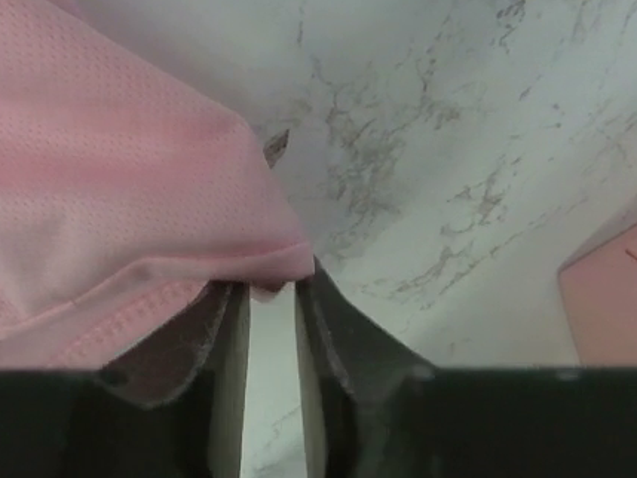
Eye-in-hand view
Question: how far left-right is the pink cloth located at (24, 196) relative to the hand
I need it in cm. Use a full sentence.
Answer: The lateral move that lines the hand up with the pink cloth is 5.8 cm left.

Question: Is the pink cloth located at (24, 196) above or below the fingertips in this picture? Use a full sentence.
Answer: In the picture, the pink cloth located at (24, 196) is above the fingertips.

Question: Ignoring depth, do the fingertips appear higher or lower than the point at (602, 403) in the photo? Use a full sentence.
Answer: The fingertips are higher in the photo.

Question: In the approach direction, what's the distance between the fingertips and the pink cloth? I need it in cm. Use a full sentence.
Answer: Depth-wise, along the approach, the pink cloth lies in front of the fingers by 0.6 cm.

